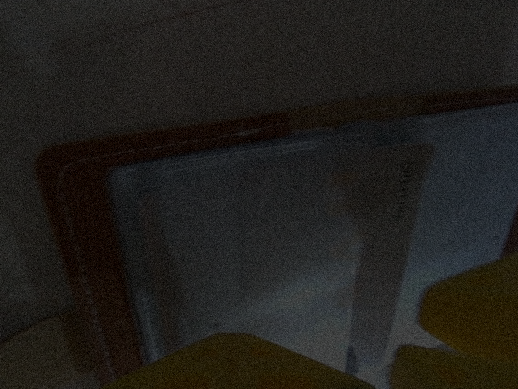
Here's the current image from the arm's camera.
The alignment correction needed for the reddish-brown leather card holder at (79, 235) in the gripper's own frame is 3.4 cm to the left and 3.3 cm up.
